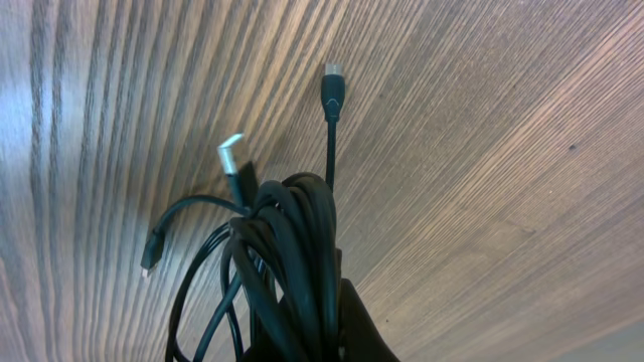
| the surface at (272, 234) camera distance | 4 in |
| est. distance the surface at (586, 208) to the surface at (439, 170) | 5 in |
| measured depth of the surface at (417, 145) | 8 in |
| the surface at (333, 95) vs the surface at (439, 170) closest | The surface at (333, 95) |
| farthest of the surface at (459, 77) and the surface at (460, 182) | The surface at (460, 182) |
| the surface at (586, 208) camera depth | 10 in |
| d(the surface at (333, 95), the surface at (272, 234)) | 4 in |
